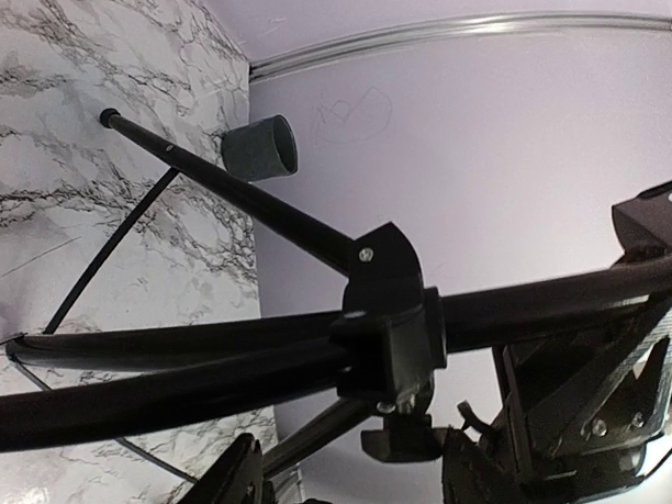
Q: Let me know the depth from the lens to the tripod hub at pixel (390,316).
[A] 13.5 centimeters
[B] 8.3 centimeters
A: B
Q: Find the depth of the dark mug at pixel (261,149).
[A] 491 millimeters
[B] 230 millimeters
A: A
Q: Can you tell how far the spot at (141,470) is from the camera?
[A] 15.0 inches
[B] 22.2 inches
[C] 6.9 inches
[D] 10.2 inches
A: D
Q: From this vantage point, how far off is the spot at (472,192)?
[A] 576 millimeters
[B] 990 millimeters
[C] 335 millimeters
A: A
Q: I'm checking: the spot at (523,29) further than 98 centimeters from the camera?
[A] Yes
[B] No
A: B
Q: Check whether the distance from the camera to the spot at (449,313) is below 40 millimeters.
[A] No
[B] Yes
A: A
